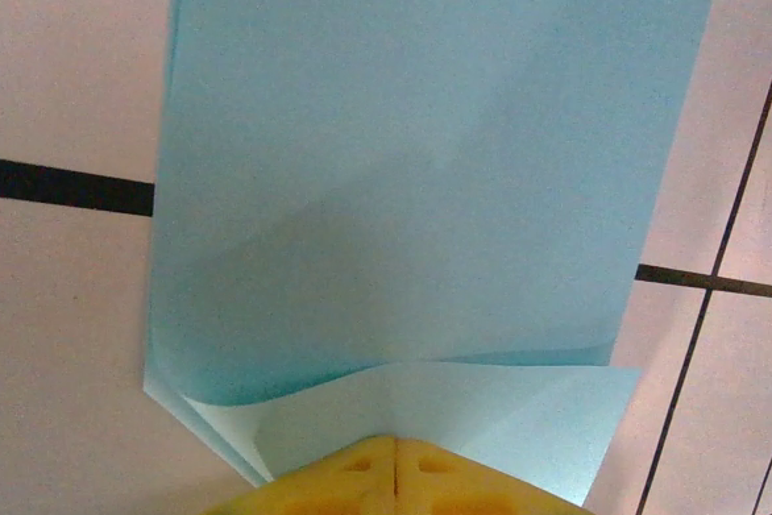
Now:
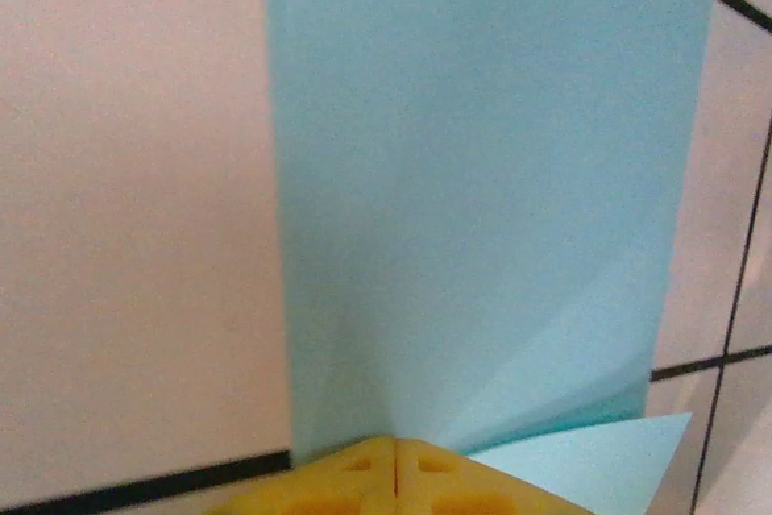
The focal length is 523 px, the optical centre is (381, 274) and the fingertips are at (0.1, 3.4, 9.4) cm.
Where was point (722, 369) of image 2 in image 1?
[709, 294]
